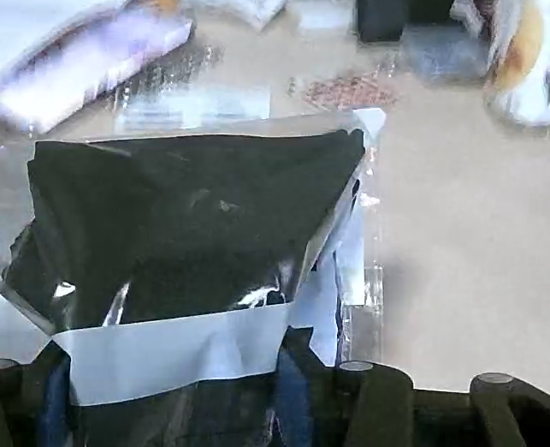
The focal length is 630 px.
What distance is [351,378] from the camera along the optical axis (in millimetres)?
96

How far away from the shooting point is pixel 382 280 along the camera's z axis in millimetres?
279

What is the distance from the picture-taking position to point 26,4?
0.448 meters

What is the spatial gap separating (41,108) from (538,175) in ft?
0.960

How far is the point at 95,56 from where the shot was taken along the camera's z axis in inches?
16.07

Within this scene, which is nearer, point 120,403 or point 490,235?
point 120,403

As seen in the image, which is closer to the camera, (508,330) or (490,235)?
(508,330)

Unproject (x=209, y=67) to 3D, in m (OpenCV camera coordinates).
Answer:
(-0.043, -0.106, 0.425)

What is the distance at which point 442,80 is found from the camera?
1.384 ft

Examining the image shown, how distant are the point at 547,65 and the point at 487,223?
10.4 centimetres

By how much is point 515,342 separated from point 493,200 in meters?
0.095

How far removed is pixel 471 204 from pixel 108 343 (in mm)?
249

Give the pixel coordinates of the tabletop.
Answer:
(499, 239)

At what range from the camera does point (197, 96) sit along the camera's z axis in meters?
0.394

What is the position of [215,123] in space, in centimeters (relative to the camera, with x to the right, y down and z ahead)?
(-3.4, -5.8, 36.8)

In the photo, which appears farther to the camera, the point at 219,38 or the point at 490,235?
the point at 219,38

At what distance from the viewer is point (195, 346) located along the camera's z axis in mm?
115

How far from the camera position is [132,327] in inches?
4.43
